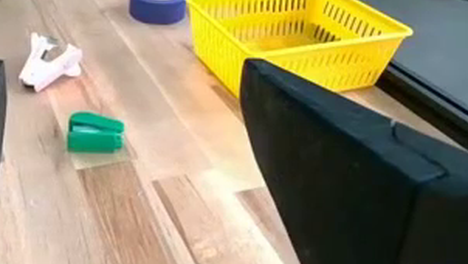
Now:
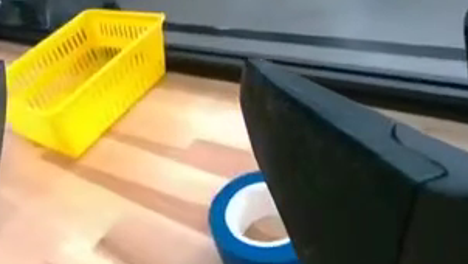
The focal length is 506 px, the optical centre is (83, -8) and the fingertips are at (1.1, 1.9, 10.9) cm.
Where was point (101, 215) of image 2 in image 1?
[252, 169]
